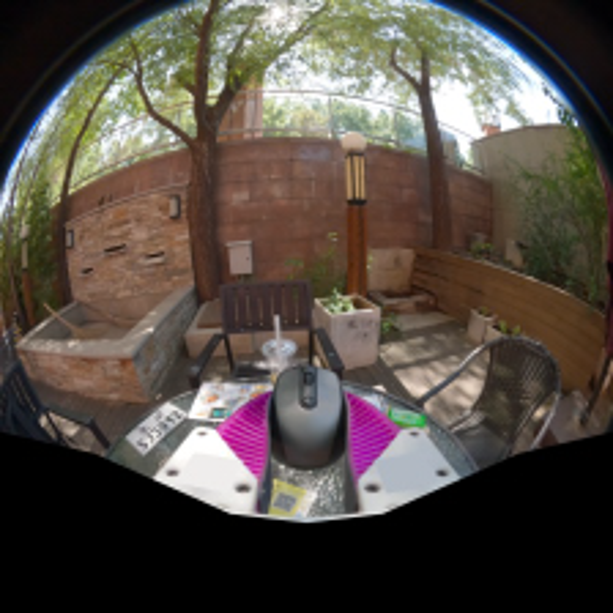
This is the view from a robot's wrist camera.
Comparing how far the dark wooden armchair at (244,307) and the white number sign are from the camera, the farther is the dark wooden armchair.
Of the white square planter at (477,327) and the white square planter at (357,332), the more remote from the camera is the white square planter at (477,327).
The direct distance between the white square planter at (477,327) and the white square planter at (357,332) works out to one thousand four hundred eighty-four millimetres.
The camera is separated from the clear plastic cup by five hundred ninety-two millimetres.
